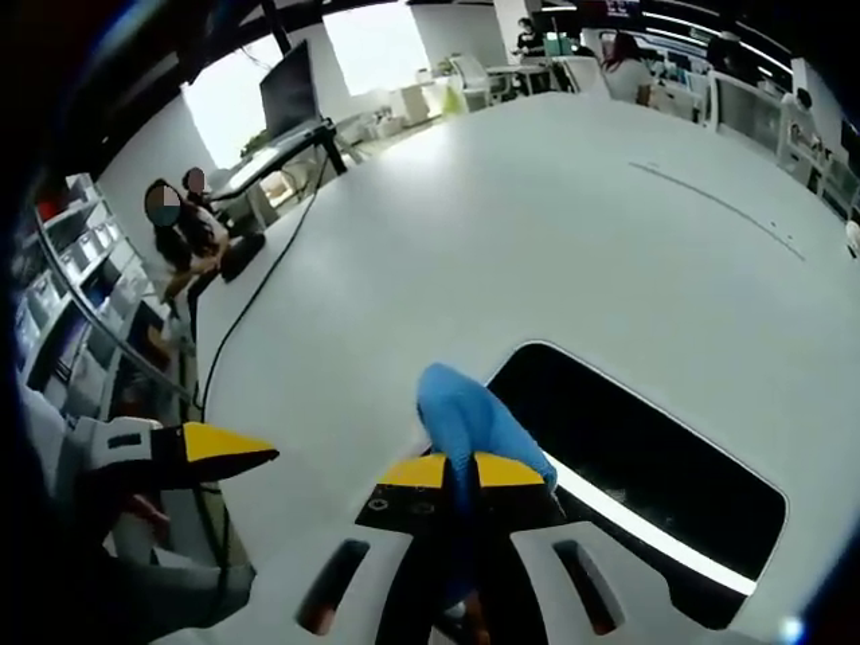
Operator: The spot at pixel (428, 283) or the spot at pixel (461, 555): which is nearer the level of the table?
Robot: the spot at pixel (428, 283)
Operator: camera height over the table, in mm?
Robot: approx. 147 mm
